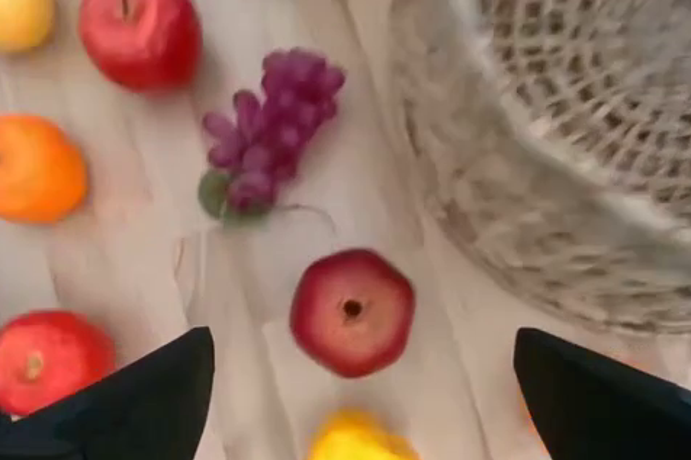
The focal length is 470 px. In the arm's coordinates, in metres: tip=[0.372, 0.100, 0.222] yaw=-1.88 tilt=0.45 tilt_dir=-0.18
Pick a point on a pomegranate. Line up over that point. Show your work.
Pomegranate: pixel (353, 311)
Where the gripper would land: (366, 320)
Offset right in the picture ≈ -0.008 m
Offset up in the picture ≈ 0.005 m
Picture right, in the arm's axes = (cos(yaw), sin(yaw)) = (cos(-1.88), sin(-1.88)) = (-0.304, -0.953)
Picture up, in the arm's axes = (-sin(yaw), cos(yaw)) = (0.953, -0.304)
Move = offset right * picture right + offset up * picture up = -0.008 * (-0.304, -0.953) + 0.005 * (0.953, -0.304) = (0.007, 0.006) m
Goal = tip + move = (0.372, 0.100) + (0.007, 0.006) = (0.379, 0.106) m
Distance to move = sqrt(0.007^2 + 0.006^2) = 0.009 m
Already lined up (within 0.02 m)? 0.009 < 0.02, so yes
